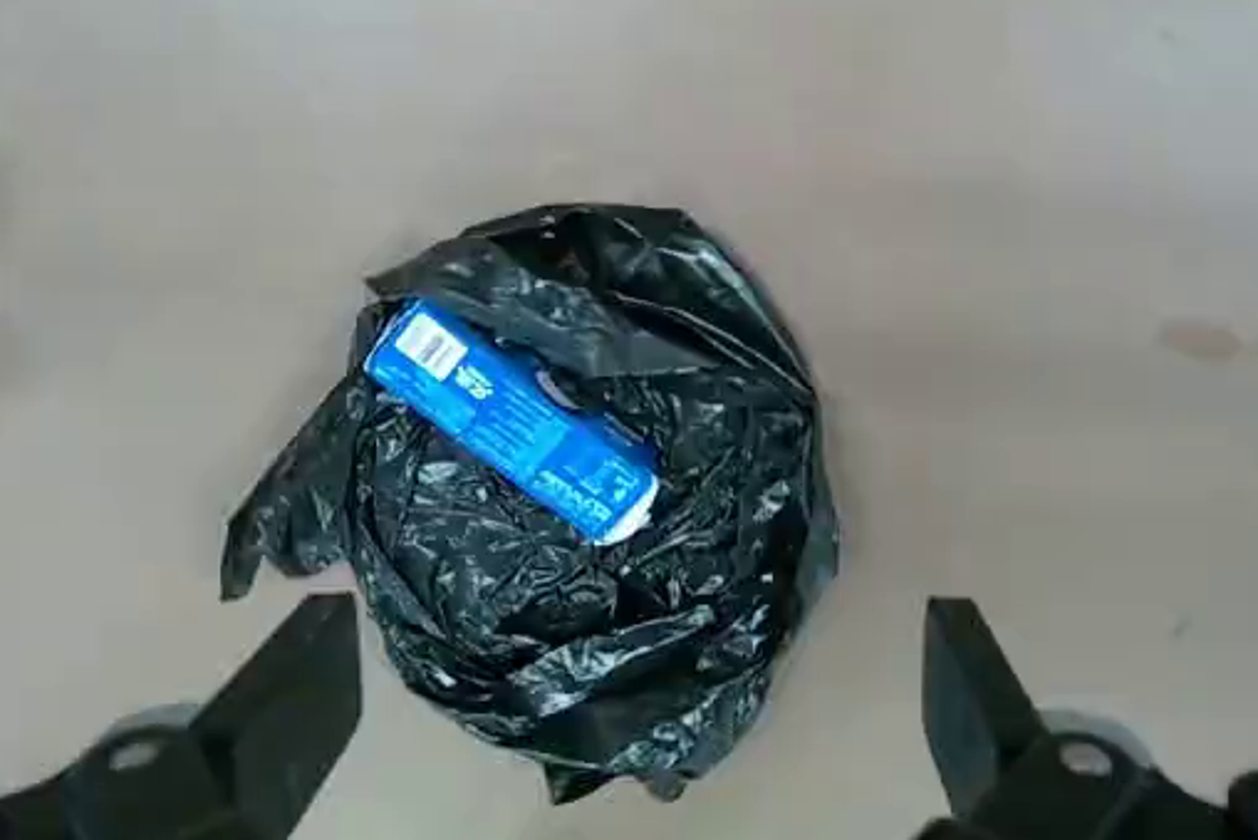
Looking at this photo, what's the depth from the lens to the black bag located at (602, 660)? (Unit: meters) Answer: 0.628
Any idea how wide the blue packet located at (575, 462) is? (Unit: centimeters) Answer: 5.6
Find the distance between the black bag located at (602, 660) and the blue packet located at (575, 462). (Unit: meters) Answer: 0.154
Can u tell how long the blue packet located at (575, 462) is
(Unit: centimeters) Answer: 18.7
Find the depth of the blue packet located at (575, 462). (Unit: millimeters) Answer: 566
